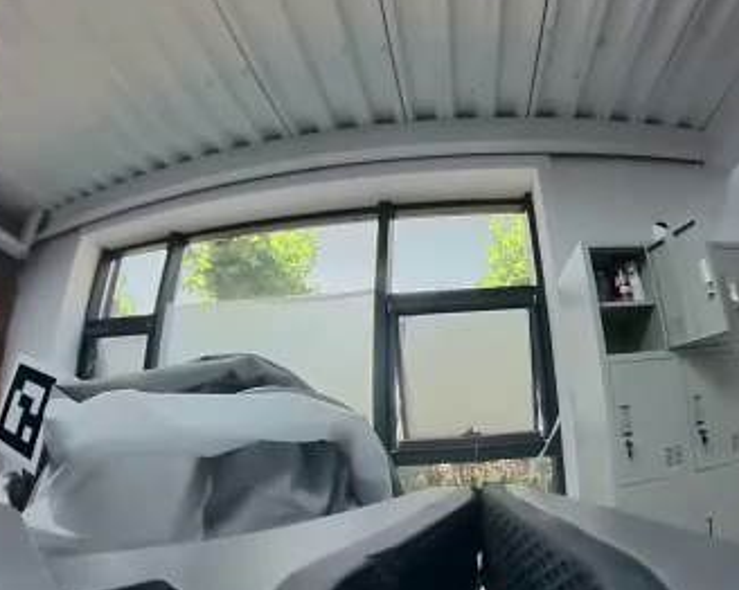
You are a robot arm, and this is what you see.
Which object has the greater depth, the surface at column 589, row 397 or the surface at column 706, row 336?
The surface at column 589, row 397.

Which object has the greater depth, the surface at column 710, row 316 or the surface at column 555, row 374?
The surface at column 555, row 374.

What's the camera depth reading for the surface at column 668, row 179?
1.7 meters.

Give the 3D distance separating the surface at column 668, row 179 and the surface at column 695, row 206.
0.3 meters.

Checking: how far is the surface at column 722, row 122 from my camera right now?
1.4 meters.

Camera-to-surface at column 695, row 206 range?
1.6 meters.

What's the as-the-crow-flies distance from the surface at column 555, row 374 to the surface at column 710, row 316?
1.0 meters.

Based on this photo, what's the distance between the surface at column 722, row 122 and the surface at column 589, row 397?
2.2 meters.

